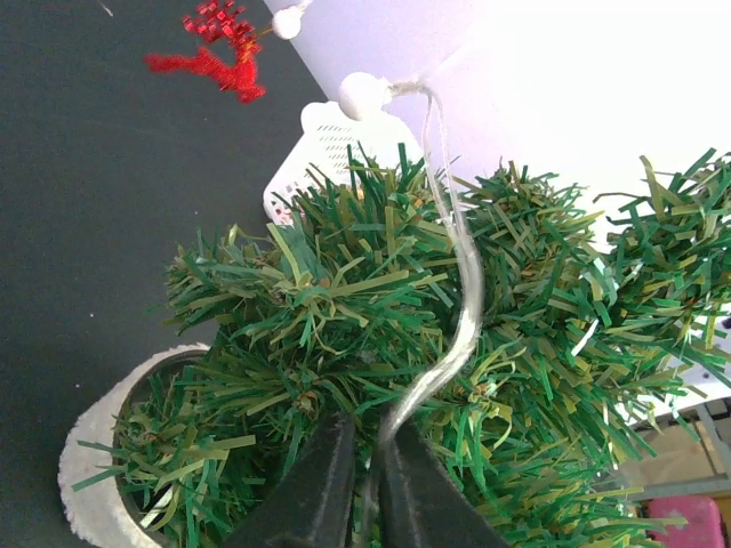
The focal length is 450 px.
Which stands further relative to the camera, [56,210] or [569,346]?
[56,210]

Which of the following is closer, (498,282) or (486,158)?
(498,282)

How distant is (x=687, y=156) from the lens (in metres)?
0.652

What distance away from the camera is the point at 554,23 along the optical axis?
61.5 centimetres

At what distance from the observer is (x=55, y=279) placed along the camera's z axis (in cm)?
26.3

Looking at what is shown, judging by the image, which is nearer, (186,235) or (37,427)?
(37,427)

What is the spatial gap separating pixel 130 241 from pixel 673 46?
0.697 metres

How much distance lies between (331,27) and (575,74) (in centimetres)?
37.2

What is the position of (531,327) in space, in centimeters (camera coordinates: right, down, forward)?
(4.6, 1.4, 12.6)

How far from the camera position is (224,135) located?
442mm

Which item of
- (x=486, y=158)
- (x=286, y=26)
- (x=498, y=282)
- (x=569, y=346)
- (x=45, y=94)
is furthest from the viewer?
(x=486, y=158)

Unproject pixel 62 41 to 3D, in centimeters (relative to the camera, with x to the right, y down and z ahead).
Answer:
(-22.8, -17.7, 33.2)

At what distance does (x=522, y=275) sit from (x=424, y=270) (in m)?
0.052

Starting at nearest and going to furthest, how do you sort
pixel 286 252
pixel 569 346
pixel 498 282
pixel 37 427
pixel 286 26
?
pixel 286 252 < pixel 569 346 < pixel 498 282 < pixel 37 427 < pixel 286 26

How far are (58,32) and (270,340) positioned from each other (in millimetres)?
368

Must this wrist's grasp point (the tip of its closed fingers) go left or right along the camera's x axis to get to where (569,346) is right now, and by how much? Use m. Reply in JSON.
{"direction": "right", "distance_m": 0.054}

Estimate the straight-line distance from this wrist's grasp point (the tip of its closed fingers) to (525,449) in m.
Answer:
0.060

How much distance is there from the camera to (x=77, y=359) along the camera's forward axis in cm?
25.6

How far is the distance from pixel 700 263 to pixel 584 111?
2.146 ft

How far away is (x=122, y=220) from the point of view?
31.6 centimetres

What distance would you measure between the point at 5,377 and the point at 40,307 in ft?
0.138

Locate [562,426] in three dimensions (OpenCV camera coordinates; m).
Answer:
(0.059, 0.045, 0.134)

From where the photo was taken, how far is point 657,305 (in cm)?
10.9

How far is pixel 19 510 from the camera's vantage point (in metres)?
0.211

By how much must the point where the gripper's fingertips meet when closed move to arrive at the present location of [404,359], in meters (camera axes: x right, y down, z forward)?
(0.009, -0.013, 0.013)

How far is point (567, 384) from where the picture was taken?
12.6cm

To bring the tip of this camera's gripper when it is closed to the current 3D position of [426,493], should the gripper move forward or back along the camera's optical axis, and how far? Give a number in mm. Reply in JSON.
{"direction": "back", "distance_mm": 33}
